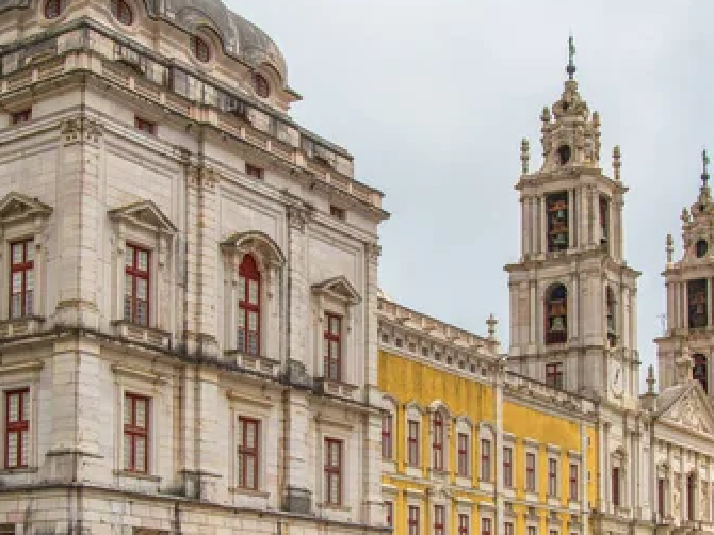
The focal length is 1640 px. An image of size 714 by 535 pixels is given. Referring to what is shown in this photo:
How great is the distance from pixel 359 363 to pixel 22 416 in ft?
41.4

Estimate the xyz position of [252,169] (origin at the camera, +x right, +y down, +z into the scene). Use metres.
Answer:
(-2.95, -2.77, 46.43)

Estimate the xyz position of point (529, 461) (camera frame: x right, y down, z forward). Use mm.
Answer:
(7267, 8164, 69084)

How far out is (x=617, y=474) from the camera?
78.6m

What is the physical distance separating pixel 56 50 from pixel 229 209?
6.39m

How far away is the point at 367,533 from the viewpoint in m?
49.1

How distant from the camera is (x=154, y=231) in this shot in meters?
42.6

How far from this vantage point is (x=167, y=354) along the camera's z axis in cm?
4206

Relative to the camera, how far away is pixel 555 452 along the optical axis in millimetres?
71633

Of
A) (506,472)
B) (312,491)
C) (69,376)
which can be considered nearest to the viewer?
(69,376)

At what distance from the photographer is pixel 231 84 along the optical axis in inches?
1936

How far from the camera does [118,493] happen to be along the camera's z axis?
3973 cm

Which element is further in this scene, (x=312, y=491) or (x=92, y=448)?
(x=312, y=491)

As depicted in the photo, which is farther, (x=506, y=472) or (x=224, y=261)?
(x=506, y=472)

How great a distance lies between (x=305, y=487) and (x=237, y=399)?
3.92 m

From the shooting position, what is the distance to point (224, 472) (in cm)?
4346

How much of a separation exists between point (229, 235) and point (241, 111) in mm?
4216

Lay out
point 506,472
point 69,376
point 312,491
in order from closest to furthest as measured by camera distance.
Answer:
point 69,376 → point 312,491 → point 506,472

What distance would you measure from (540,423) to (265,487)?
27299 mm

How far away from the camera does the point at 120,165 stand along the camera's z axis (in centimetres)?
4193

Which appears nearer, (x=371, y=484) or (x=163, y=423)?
(x=163, y=423)

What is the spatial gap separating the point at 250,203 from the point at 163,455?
8004mm

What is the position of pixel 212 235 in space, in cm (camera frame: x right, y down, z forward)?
(-388, -86, 4407)
